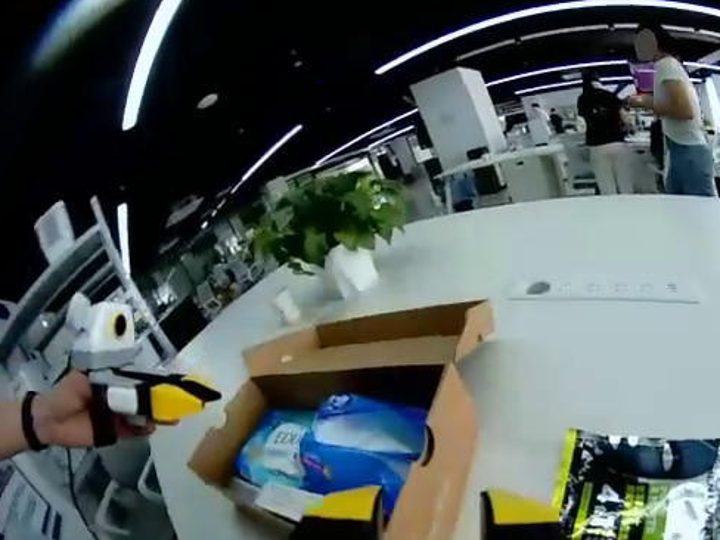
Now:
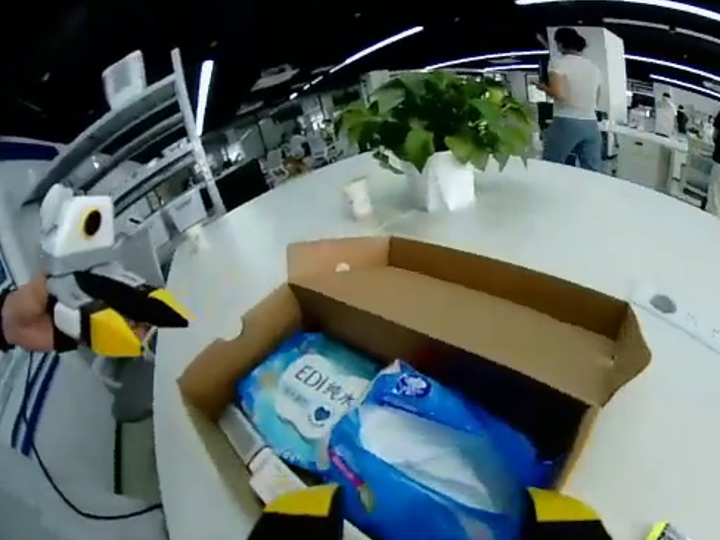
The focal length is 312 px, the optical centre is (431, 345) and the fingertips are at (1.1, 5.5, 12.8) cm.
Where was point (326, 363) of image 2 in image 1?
[293, 425]
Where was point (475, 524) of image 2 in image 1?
[400, 465]
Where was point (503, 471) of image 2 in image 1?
[406, 426]
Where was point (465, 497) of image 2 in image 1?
[388, 450]
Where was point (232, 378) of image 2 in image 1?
[229, 456]
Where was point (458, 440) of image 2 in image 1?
[375, 420]
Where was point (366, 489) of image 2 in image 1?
[327, 468]
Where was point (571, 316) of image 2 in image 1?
[453, 327]
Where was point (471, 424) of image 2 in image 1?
[380, 408]
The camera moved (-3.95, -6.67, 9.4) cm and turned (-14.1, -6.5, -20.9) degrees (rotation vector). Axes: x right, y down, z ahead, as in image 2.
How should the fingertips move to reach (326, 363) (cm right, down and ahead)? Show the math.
In image 1: (293, 425)
Lens distortion: large, but it has little effect on this depth
Corrected for the turn = (293, 425) rotated by (14.1, 6.5, 20.9) degrees = (330, 302)
Parallax in y = 302 − 363 = -61 px
Pixels from centre = 302 − 345 = -43 px
Depth = (focal length × move down − pixels from centre × move ahead) / parallax = (312 × (-6.67) − (-43) × 9.4) / (-61) = (-2081.04 − (-404.2)) / (-61) = -1676.84 / (-61) = 27.5 cm
Right of the camera ≈ -9.6 cm
Down from the camera ≈ 1.6 cm
From the fingertips = (right, down, depth) − fingertips = (-9.6, 1.6, 27.5) − (1.1, 5.5, 12.8) = (-10.7, -3.9, 14.7) cm
Between the fingers? no
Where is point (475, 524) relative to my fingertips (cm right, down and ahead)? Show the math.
In image 1: (400, 465)
Lens distortion: too large to triangulate
Estimated depth ≈ 13.7 cm
Right of the camera ≈ 2.2 cm
Down from the camera ≈ 9.0 cm
From the fingertips = (right, down, depth) − fingertips = (2.2, 9.0, 13.7) − (1.1, 5.5, 12.8) = (1.1, 3.5, 0.9) cm
Between the fingers? no
